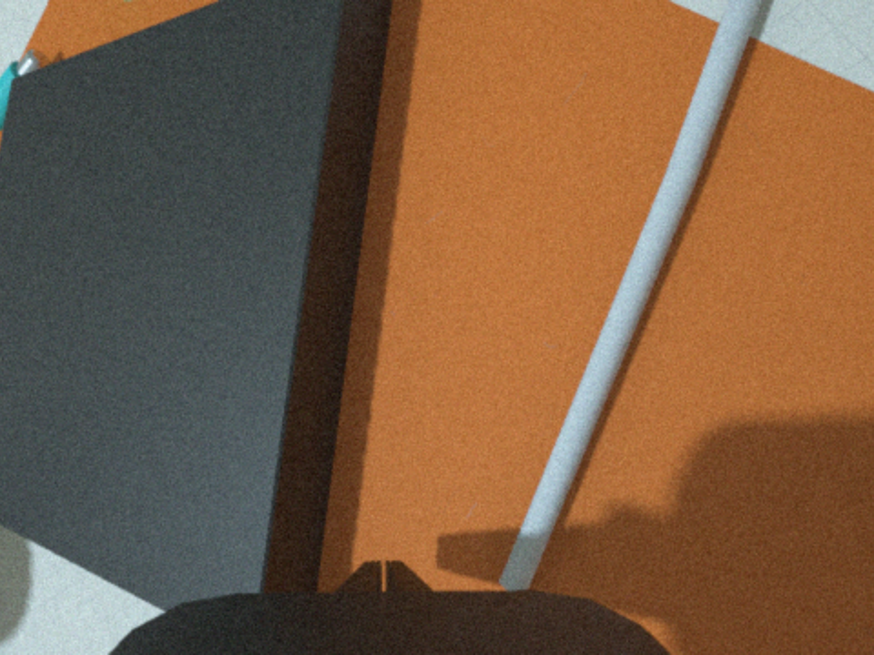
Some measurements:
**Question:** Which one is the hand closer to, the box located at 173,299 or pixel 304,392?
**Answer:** Pixel 304,392.

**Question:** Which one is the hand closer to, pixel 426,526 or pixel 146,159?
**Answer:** Pixel 426,526.

